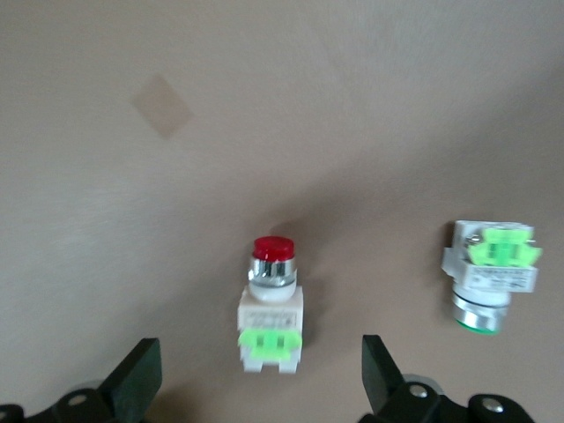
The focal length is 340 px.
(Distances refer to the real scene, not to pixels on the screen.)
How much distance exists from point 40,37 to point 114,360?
204mm

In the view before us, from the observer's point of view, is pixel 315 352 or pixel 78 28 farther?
pixel 315 352

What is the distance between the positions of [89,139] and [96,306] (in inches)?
4.24

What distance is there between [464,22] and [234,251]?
7.15 inches

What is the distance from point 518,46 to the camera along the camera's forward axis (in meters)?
0.18

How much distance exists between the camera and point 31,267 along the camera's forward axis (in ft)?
0.71

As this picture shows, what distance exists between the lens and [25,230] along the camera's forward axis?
212 mm

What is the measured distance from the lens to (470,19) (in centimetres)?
18.0

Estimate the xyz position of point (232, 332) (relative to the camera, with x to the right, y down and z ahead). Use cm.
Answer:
(-3.5, 7.8, 22.7)

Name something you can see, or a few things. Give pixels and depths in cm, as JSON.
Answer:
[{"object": "button", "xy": [272, 303], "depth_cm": 19.4}]

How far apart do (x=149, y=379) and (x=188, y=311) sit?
0.09 metres

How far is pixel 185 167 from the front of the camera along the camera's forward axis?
20.1 cm

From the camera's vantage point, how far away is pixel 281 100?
191 millimetres

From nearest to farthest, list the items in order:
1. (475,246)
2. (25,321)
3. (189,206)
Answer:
(475,246), (189,206), (25,321)

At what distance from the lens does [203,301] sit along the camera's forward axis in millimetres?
222

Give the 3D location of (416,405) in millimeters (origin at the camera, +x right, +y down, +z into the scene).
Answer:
(38, 55, 98)

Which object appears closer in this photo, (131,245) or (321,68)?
(321,68)

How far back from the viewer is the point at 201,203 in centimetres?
20.6
